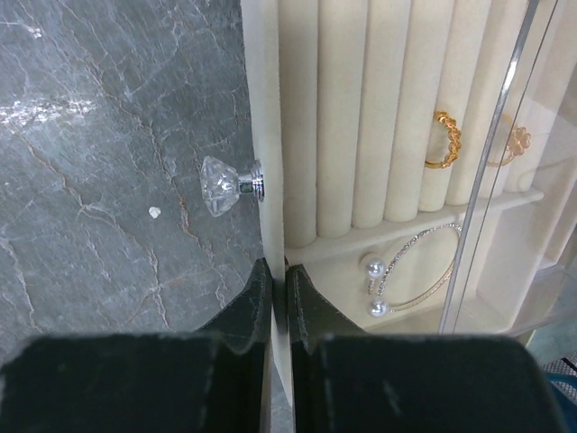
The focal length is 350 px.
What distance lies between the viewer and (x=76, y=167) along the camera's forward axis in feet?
0.58

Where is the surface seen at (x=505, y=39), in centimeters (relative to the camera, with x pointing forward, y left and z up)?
(17.5, -10.9, 8.9)

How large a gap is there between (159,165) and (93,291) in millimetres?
93

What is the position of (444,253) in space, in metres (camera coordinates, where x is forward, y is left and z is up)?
(0.232, -0.104, -0.024)

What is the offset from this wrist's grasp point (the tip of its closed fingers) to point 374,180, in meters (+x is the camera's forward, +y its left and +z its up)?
(0.031, -0.047, 0.039)

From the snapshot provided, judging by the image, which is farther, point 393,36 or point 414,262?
point 414,262

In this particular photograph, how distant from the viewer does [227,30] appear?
0.17 metres

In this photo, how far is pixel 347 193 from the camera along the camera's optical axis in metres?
0.17

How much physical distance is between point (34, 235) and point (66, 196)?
0.097ft

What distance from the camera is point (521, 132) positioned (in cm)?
20.3

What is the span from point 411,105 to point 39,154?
0.596 feet

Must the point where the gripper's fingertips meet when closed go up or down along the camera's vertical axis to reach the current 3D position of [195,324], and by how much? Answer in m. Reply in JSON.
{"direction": "down", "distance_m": 0.057}

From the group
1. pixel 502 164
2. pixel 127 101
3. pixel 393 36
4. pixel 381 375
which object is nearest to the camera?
pixel 381 375

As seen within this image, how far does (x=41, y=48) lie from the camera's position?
0.15 metres

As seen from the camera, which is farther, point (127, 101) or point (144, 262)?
point (144, 262)

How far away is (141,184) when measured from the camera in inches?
7.59

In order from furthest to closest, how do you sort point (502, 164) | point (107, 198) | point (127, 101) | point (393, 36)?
point (502, 164) > point (107, 198) > point (127, 101) > point (393, 36)

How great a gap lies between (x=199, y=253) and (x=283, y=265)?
0.12 metres

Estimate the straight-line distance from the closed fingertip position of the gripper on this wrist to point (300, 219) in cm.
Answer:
2.9

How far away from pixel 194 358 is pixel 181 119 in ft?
0.56

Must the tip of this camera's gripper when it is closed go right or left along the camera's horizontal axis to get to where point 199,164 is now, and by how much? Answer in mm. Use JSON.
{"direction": "left", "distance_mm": 47}

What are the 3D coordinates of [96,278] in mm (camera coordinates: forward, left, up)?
(212, 115, -37)

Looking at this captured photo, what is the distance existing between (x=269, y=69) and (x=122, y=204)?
0.13 meters

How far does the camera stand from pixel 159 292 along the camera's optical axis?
0.23m

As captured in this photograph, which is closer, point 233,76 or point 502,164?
point 233,76

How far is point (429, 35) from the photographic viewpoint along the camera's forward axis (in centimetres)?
15.6

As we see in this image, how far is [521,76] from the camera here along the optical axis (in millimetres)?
186
